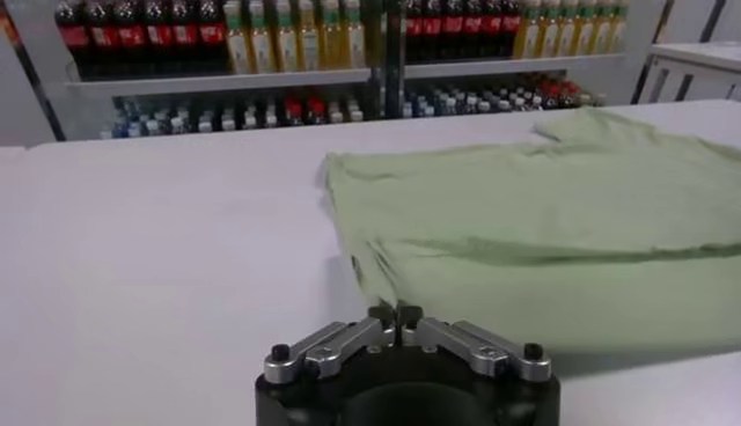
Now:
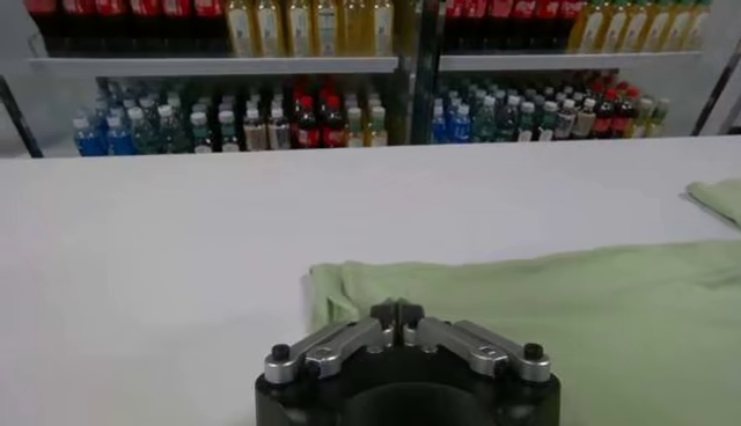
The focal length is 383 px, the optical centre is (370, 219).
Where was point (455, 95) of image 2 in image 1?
[422, 99]
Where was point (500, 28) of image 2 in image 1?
[454, 41]
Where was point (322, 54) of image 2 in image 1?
[307, 69]
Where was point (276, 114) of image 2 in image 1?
[270, 120]
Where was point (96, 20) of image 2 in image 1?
[121, 50]
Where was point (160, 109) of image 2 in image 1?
[172, 121]
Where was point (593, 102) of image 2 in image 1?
[540, 99]
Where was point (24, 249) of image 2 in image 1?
[138, 180]
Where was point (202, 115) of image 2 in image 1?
[207, 124]
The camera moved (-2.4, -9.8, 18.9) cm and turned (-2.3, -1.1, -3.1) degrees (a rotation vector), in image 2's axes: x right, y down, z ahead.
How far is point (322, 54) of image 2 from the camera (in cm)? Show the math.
Match in image 1: (307, 69)
Lens distortion: small
With the camera's turn undone = (307, 69) rotated by (2.3, 1.1, 3.1) degrees = (322, 48)
Shift in y = 48 - 54 = -6 px, too small to triangulate
Depth ≈ 100.8 cm
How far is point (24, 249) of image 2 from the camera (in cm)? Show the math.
Match in image 1: (138, 180)
Lens distortion: small
With the camera's turn undone = (138, 180) rotated by (2.3, 1.1, 3.1) degrees = (150, 153)
Shift in x = 150 - 24 = 126 px
Pixels from centre = 150 - 370 = -220 px
Depth = (focal length × move right - pixels from centre × move ahead) / shift = (383 × (-2.4) - (-220) × 18.9) / 126 = (-919.2 - (-4158)) / 126 = 3238.8 / 126 = 25.7 cm
